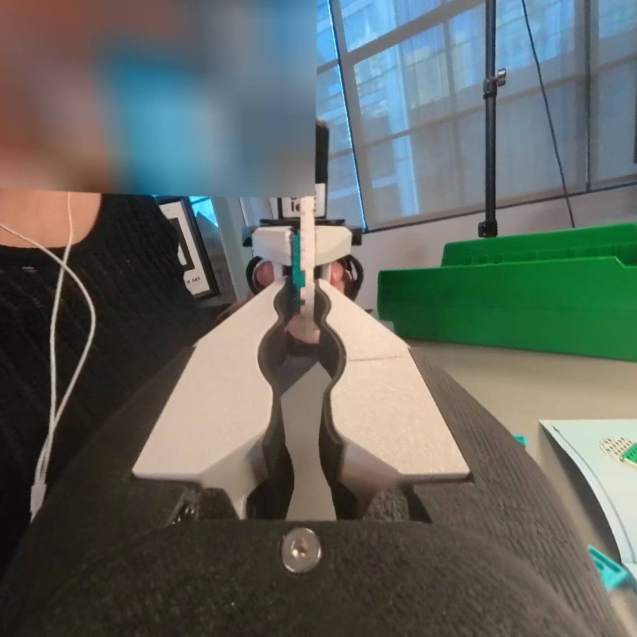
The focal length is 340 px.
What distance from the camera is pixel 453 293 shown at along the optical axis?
0.416 metres

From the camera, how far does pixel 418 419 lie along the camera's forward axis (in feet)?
0.249

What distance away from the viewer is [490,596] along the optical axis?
0.047m

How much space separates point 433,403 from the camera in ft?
0.264

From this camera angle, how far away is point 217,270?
3.284m

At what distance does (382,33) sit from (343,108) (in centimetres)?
54.4

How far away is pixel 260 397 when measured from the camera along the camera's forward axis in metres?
0.080

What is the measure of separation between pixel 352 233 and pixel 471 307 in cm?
23.8

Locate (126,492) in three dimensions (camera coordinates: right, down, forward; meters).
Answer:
(-0.035, 0.031, 0.061)

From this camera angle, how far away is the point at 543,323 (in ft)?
1.207

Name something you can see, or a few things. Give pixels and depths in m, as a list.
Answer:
- green bin (514,302): 0.376 m

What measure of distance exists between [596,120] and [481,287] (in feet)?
8.486

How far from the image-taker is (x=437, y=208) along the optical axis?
2.718 meters

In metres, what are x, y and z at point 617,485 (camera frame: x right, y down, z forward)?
(0.158, 0.089, 0.190)

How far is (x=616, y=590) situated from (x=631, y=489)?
51mm
